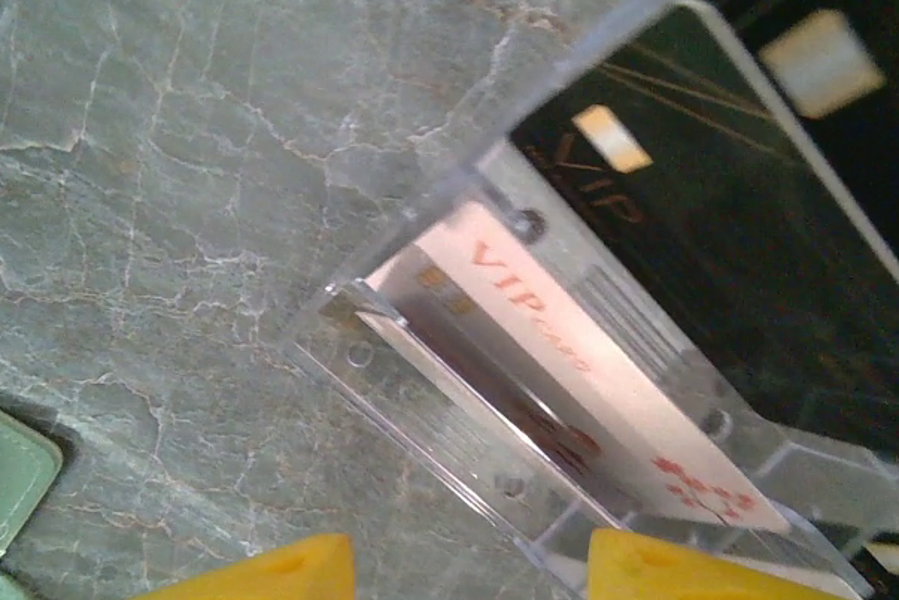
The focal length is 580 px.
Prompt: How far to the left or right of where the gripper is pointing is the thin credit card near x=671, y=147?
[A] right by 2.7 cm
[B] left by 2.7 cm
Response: [A]

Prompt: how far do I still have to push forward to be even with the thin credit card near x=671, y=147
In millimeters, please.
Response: 13 mm

